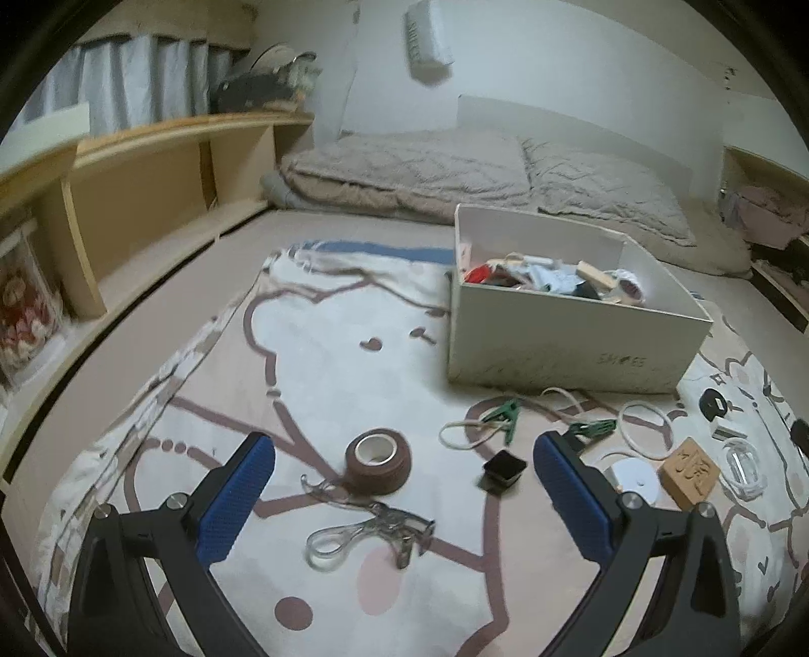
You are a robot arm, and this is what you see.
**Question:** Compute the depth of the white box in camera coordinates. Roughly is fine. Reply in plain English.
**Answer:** Maybe 265 mm.

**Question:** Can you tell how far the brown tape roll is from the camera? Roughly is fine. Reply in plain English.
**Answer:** The camera is 204 mm from the brown tape roll.

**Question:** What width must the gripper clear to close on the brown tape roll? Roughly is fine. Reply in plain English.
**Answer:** My estimate is 45 mm.

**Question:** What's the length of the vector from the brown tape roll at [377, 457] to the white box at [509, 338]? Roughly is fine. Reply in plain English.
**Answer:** Close to 153 mm.

